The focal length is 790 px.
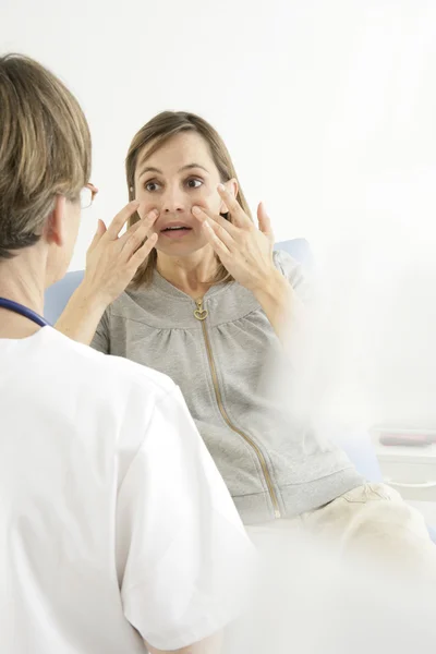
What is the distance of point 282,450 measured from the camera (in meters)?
1.21

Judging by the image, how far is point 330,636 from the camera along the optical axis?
0.65 m

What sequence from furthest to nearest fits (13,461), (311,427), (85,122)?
1. (311,427)
2. (85,122)
3. (13,461)

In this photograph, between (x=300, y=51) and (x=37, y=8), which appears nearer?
(x=300, y=51)

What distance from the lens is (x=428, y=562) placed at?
0.79 m

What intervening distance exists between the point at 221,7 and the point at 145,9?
0.28 m

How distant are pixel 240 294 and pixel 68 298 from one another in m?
0.46

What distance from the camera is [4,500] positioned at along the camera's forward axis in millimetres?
604

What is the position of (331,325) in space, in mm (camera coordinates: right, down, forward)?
(122, -2, 850)

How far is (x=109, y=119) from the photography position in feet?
8.70

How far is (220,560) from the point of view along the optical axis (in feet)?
2.19

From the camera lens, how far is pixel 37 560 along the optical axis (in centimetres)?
62

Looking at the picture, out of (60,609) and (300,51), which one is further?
(300,51)

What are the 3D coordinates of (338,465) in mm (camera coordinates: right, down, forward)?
(188, 217, 1235)

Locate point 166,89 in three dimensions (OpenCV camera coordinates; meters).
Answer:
(-0.17, -0.78, 2.61)

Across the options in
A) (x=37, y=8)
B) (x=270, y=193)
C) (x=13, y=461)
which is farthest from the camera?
(x=37, y=8)

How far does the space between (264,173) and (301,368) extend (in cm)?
151

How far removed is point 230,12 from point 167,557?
220cm

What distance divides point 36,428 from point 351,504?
684 mm

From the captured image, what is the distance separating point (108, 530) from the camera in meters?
0.62

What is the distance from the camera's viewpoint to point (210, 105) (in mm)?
2551

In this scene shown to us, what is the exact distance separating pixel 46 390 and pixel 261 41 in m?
2.04

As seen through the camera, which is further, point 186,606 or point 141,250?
point 141,250
